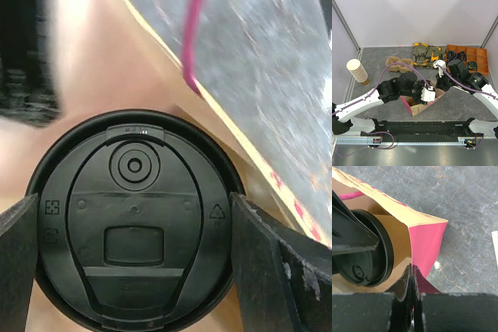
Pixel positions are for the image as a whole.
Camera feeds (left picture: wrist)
* **fingertips → the takeout coffee at <134, 227>:** 0.01 m
